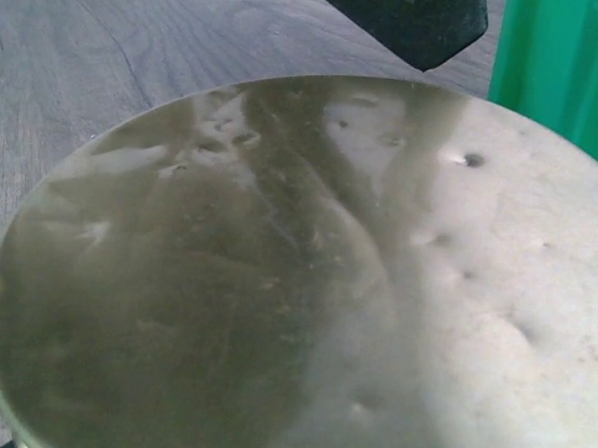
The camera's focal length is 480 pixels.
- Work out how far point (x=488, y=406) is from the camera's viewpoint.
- 40 mm.
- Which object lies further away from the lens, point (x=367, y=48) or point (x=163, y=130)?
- Point (x=367, y=48) is deeper.
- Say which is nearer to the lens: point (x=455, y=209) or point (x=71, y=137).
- Point (x=455, y=209) is the nearer one.
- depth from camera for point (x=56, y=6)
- Roughly 382 mm from the viewpoint.
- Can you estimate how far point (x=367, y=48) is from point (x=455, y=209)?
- Just about 232 mm.
